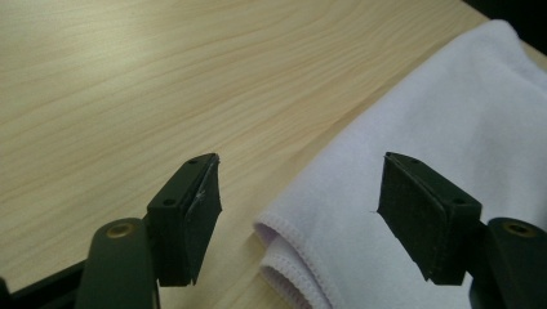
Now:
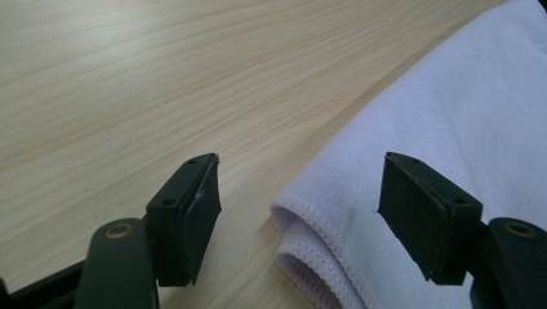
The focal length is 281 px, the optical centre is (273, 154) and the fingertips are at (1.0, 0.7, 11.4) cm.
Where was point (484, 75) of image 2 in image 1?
[460, 95]
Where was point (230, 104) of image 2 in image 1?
[220, 131]
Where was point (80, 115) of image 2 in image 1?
[83, 144]
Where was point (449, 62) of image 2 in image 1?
[426, 84]
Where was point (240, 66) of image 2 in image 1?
[230, 93]
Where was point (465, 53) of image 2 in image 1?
[440, 75]
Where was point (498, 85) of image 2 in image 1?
[474, 104]
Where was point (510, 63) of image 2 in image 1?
[485, 83]
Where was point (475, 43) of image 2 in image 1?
[450, 65]
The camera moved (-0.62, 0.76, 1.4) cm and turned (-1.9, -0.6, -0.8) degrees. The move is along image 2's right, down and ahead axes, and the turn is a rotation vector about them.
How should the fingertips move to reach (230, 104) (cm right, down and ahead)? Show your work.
Same point in image 1: (220, 131)
Lens distortion: small
With the camera's turn undone = (220, 131) rotated by (1.9, 0.6, 0.8) degrees = (223, 121)
Disparity in y = 121 − 104 = 17 px
Pixels from centre = 121 − 154 = -33 px
Depth = (focal length × move down − pixels from centre × move ahead) ÷ disparity = (281 × 0.76 − (-33) × 1.4) ÷ 17 = (213.56 − (-46.2)) ÷ 17 = 259.76 ÷ 17 = 15.3 cm
Right of the camera = (x − centre x) × depth ÷ focal length = (230 − 273) × 15.3 ÷ 281 = -2.3 cm
Down from the camera = (y − centre y) × depth ÷ focal length = (104 − 154) × 15.3 ÷ 281 = -2.7 cm
Offset = (right, down, depth) − fingertips = (-2.3, -2.7, 15.3) − (1.0, 0.7, 11.4) = (-3.3, -3.4, 3.9) cm
Between the fingers? no
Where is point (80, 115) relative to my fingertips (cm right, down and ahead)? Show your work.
Same point in image 1: (83, 144)
Lens distortion: small
With the camera's turn undone = (83, 144) rotated by (1.9, 0.6, 0.8) degrees = (87, 132)
Disparity in y = 132 − 115 = 17 px
Pixels from centre = 132 − 154 = -22 px
Depth = (focal length × move down − pixels from centre × move ahead) ÷ disparity = (281 × 0.76 − (-22) × 1.4) ÷ 17 = (213.56 − (-30.8)) ÷ 17 = 244.36 ÷ 17 = 14.4 cm
Right of the camera = (x − centre x) × depth ÷ focal length = (80 − 273) × 14.4 ÷ 281 = -9.9 cm
Down from the camera = (y − centre y) × depth ÷ focal length = (115 − 154) × 14.4 ÷ 281 = -2.0 cm
Offset = (right, down, depth) − fingertips = (-9.9, -2.0, 14.4) − (1.0, 0.7, 11.4) = (-10.9, -2.7, 3.0) cm
Between the fingers? no
